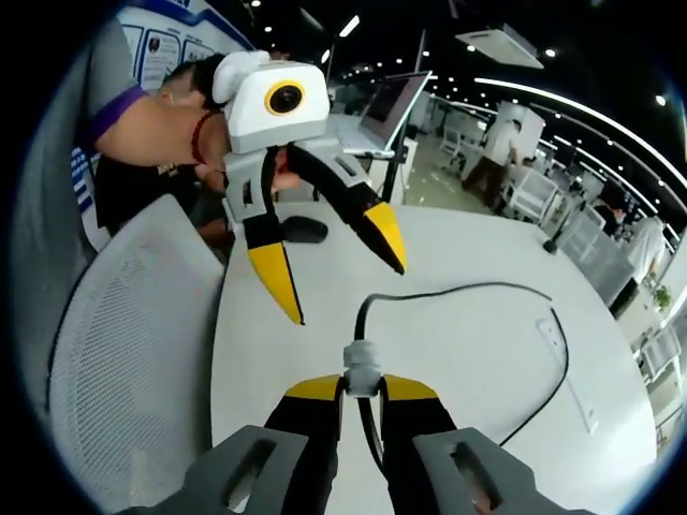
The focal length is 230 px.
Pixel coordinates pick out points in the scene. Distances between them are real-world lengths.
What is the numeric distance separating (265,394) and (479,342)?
0.316 m

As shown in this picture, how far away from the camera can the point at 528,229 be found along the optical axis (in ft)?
2.464

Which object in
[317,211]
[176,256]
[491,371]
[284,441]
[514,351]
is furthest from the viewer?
[317,211]

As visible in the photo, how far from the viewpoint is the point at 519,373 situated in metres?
0.268

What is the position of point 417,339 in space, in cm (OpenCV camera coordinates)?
(9.1, 10.4, 30.5)

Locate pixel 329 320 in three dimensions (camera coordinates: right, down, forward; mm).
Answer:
(-34, 74, 309)

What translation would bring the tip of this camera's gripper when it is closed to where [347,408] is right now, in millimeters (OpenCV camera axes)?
(-11, 97, 95)

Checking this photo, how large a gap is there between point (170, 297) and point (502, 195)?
3273mm

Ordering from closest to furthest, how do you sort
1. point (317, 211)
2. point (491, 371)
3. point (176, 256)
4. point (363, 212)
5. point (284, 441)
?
point (284, 441) < point (363, 212) < point (176, 256) < point (491, 371) < point (317, 211)

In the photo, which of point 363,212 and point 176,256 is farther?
point 176,256

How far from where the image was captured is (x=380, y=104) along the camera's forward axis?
59.6 centimetres

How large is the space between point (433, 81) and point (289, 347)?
5.913m

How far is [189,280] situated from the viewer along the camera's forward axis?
0.263 m

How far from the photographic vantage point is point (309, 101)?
0.409 feet

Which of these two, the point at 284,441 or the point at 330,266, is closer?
the point at 284,441

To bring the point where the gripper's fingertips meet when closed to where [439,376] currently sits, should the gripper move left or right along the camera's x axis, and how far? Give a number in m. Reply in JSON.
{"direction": "right", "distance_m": 0.111}

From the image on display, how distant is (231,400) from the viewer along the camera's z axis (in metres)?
0.199

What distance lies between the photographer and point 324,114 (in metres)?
0.142

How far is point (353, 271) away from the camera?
39.0 cm

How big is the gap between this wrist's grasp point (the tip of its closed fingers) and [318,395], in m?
0.046

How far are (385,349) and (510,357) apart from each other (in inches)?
8.74

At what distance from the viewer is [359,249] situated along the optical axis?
1.439ft

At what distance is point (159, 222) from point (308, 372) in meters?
0.275

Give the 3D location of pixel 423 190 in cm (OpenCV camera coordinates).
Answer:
(98.1, -107.1, 296.5)

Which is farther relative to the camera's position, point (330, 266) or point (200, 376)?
point (330, 266)

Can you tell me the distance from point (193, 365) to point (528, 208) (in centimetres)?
299.5

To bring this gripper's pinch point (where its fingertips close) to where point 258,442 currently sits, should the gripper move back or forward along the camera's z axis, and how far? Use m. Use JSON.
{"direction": "back", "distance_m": 0.077}
